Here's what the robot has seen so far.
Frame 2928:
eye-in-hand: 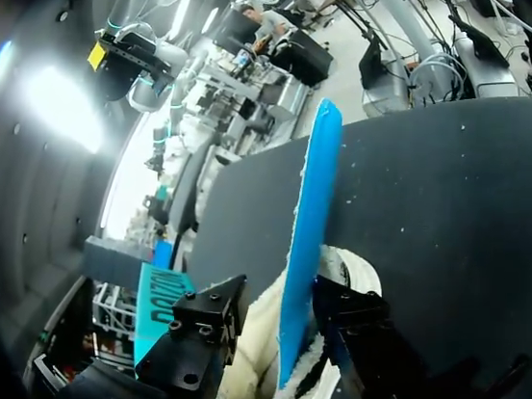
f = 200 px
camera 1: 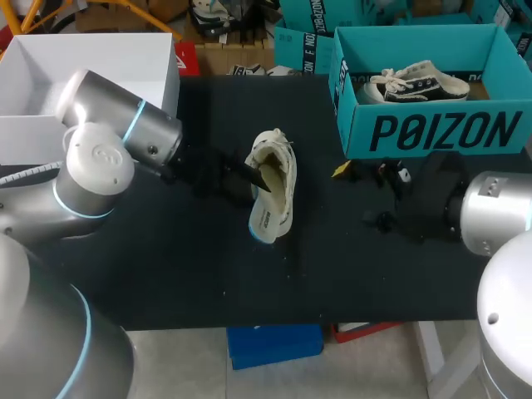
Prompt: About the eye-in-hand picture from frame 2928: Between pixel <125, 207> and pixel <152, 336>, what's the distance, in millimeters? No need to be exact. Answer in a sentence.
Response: A straight line from pixel <125, 207> to pixel <152, 336> would be 5506 millimeters long.

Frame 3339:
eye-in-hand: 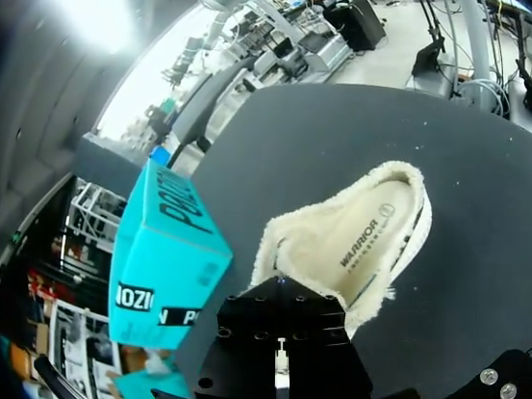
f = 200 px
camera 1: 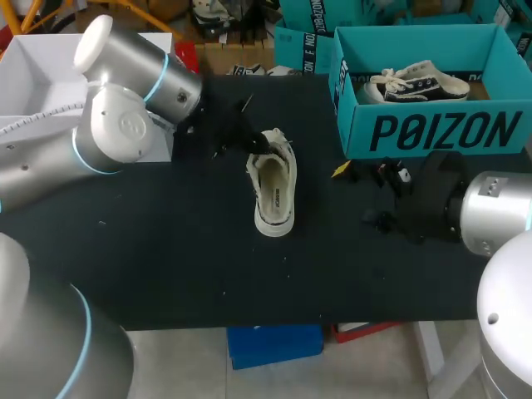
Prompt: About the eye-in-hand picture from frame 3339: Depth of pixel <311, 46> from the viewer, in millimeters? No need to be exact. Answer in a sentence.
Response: The camera sees pixel <311, 46> at a depth of 1448 millimeters.

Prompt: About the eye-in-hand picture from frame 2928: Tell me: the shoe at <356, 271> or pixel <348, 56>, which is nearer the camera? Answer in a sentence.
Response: Between the shoe at <356, 271> and pixel <348, 56>, the one that comes first in depth is the shoe at <356, 271>.

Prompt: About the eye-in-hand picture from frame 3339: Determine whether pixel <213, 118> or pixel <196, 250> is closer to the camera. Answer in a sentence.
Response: Between pixel <196, 250> and pixel <213, 118>, the nearer to the camera turns out to be pixel <196, 250>.

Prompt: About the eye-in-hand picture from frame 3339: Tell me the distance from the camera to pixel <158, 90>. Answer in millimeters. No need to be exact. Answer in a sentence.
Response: The distance between the lens and pixel <158, 90> is 3975 millimeters.

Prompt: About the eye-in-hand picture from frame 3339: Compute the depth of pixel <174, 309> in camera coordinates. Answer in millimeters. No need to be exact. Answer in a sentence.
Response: The distance between the lens and pixel <174, 309> is 287 millimeters.

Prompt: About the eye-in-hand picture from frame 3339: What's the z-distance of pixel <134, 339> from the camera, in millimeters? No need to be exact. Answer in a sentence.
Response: The scene depth at pixel <134, 339> is 261 millimeters.

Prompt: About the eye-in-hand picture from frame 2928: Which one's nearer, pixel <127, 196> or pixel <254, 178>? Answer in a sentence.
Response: Between pixel <127, 196> and pixel <254, 178>, the one more in the foreground is pixel <254, 178>.

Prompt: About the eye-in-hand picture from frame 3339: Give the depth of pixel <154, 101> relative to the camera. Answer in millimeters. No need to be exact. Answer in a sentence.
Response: Pixel <154, 101> is at a depth of 4078 millimeters.

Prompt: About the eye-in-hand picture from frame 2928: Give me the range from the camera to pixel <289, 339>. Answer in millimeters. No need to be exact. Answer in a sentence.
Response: Relative to the camera, pixel <289, 339> sits at a depth of 92 millimeters.

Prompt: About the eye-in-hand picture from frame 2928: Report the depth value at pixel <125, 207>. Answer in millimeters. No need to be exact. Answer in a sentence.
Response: Relative to the camera, pixel <125, 207> sits at a depth of 4434 millimeters.

